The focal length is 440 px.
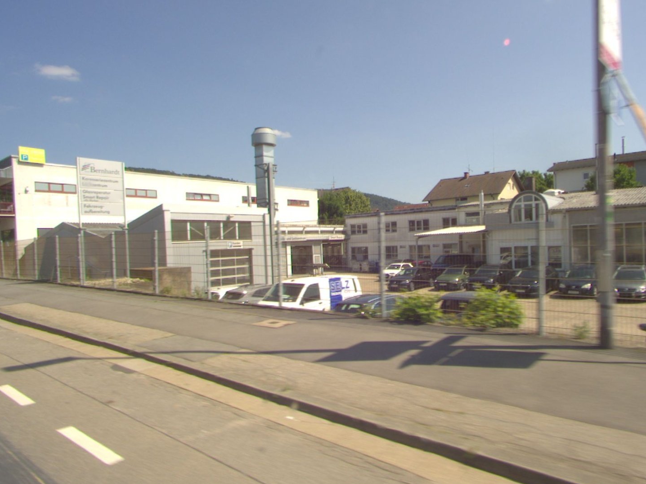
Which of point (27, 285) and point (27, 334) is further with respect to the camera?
point (27, 285)

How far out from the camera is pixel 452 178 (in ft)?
252

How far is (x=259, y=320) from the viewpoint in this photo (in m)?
7.88

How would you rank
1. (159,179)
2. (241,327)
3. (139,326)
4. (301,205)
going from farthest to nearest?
(301,205), (159,179), (139,326), (241,327)

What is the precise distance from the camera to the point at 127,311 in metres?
9.61

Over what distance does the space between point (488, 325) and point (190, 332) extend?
464 centimetres

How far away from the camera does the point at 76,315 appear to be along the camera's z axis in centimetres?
967

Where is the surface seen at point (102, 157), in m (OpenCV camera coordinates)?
(-8.25, -3.04, 17.48)

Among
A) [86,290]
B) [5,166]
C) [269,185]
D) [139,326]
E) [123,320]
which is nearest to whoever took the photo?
[139,326]

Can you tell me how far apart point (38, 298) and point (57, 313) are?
3505mm

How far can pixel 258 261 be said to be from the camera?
25989 millimetres

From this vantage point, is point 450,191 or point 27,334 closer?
point 27,334

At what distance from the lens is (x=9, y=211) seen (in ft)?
132

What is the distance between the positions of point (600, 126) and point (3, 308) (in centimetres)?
1288

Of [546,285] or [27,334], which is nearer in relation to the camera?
[546,285]

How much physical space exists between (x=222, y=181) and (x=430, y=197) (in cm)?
3524

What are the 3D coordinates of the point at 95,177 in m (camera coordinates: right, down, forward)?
(-8.48, -2.33, 17.40)

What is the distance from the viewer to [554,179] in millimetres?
60572

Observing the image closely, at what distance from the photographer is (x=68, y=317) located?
944cm

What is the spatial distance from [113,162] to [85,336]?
39.3ft

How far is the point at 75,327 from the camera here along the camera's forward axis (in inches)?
328

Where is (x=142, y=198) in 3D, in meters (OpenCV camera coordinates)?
(-18.87, -4.43, 48.57)

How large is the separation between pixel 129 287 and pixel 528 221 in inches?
935
